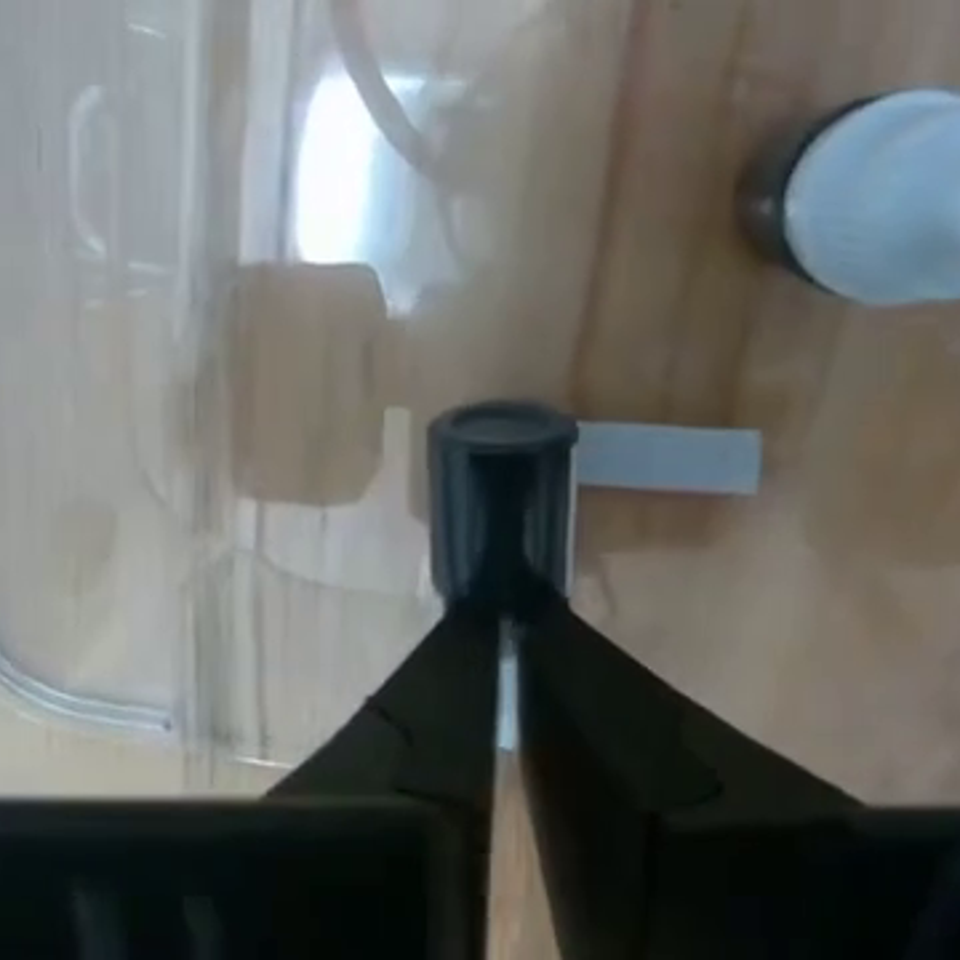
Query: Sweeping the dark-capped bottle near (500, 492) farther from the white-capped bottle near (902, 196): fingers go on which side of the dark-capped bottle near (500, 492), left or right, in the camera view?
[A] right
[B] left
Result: [A]
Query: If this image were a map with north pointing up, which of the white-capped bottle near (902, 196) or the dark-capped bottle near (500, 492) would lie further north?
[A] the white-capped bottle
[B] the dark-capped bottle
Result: [A]
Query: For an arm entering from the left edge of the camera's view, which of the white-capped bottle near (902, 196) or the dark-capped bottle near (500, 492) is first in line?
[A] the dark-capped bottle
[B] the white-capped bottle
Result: [A]
